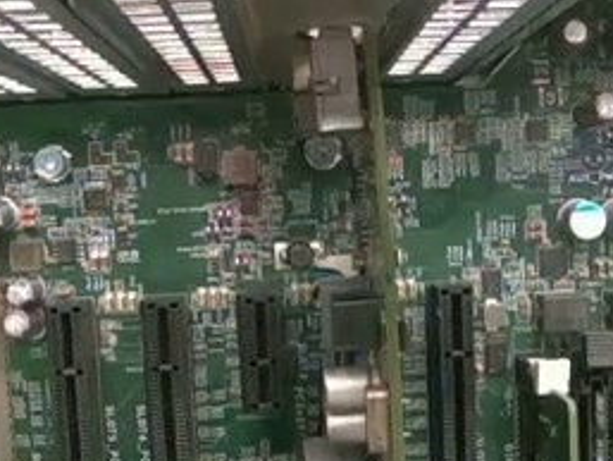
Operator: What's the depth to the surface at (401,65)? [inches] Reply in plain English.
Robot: The distance from the camera to the surface at (401,65) is 7.0 in.
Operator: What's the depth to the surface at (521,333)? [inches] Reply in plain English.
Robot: The distance from the camera to the surface at (521,333) is 8.1 in.
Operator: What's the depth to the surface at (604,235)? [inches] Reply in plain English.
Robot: The distance from the camera to the surface at (604,235) is 8.1 in.
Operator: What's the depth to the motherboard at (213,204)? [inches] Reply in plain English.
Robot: The distance from the camera to the motherboard at (213,204) is 8.1 in.
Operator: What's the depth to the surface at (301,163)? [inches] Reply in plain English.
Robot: The distance from the camera to the surface at (301,163) is 8.1 in.
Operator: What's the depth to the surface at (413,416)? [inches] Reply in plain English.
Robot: The distance from the camera to the surface at (413,416) is 8.1 in.
